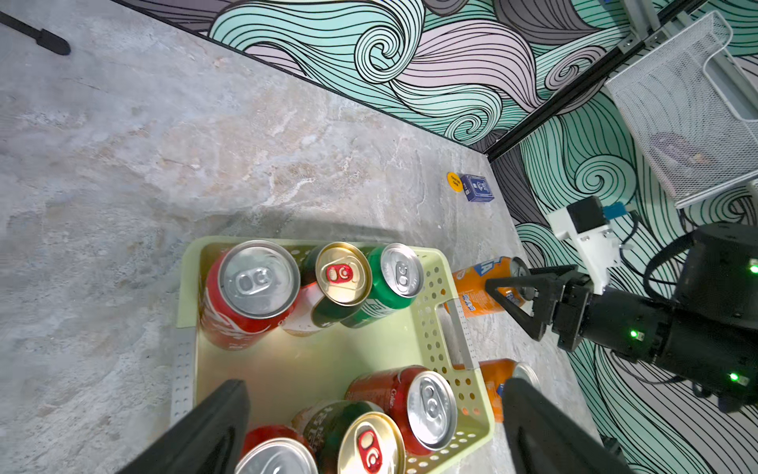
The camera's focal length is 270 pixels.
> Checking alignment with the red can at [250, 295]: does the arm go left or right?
left
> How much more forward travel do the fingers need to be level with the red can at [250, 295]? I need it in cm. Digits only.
8.3
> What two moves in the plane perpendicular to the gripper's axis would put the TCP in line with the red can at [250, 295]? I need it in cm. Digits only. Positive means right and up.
[-8.4, -2.4]
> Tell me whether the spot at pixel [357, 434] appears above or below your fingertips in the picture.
below
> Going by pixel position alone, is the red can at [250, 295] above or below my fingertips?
above
